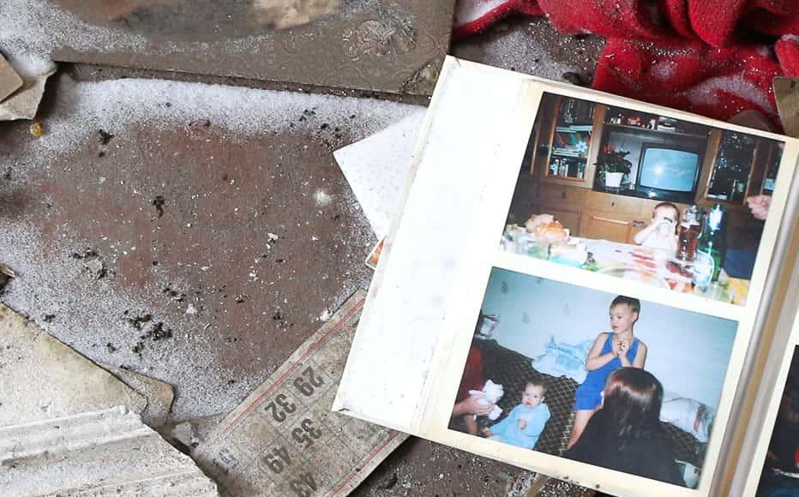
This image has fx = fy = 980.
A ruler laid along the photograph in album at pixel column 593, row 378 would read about 0.15 metres.
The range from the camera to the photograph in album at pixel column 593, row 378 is 0.58 metres.
